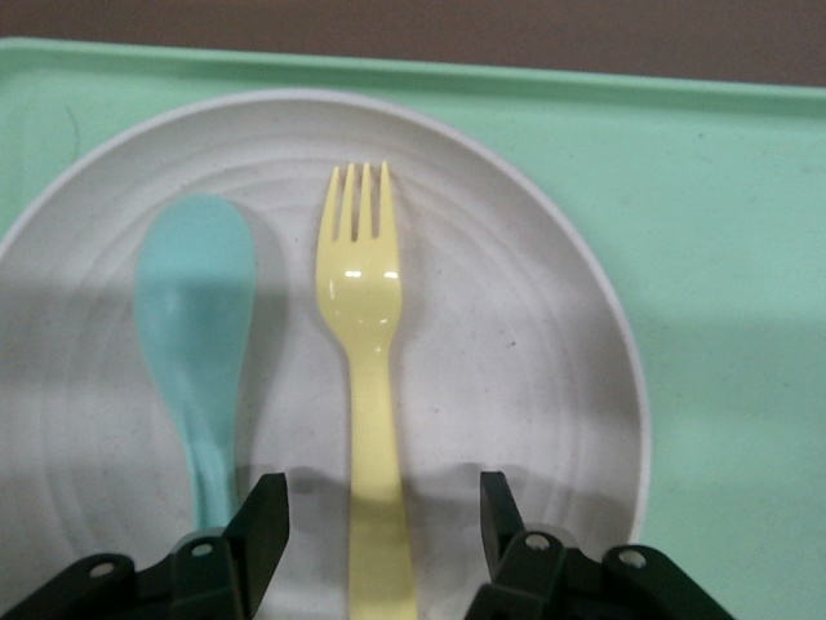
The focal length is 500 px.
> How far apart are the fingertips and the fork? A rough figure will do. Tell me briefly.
roughly 37 millimeters
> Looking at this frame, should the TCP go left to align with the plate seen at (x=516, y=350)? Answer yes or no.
No.
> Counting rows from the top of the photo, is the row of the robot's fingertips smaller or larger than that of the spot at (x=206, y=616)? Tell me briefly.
The row number is smaller for the robot's fingertips.
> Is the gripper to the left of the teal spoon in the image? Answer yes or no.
No.
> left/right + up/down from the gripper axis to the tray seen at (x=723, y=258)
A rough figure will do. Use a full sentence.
The gripper should go 111 millimeters to the right and 77 millimeters up.
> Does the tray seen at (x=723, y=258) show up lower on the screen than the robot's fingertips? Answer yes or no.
No.
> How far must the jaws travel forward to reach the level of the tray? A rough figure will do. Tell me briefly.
Estimated 5 millimeters.
